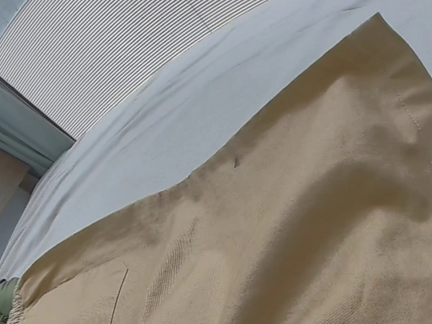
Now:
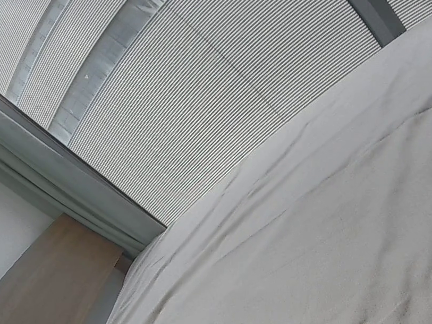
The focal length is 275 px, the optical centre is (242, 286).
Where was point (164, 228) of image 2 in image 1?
[74, 141]
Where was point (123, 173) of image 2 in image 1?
[35, 85]
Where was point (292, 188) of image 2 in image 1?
[203, 88]
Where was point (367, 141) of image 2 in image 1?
[287, 43]
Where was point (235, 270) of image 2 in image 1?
[130, 165]
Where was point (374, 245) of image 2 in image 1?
hidden
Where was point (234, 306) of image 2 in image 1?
[121, 198]
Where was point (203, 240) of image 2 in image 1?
[107, 147]
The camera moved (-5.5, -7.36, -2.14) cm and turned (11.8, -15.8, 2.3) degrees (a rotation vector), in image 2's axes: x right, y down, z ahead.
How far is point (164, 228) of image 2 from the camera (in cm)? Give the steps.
Match in image 1: (74, 141)
Lens distortion: too large to triangulate
Depth by eye ≈ 138.9 cm
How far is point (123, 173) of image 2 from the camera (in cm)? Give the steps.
Match in image 1: (35, 85)
Lens distortion: too large to triangulate
Depth by eye ≈ 125.6 cm
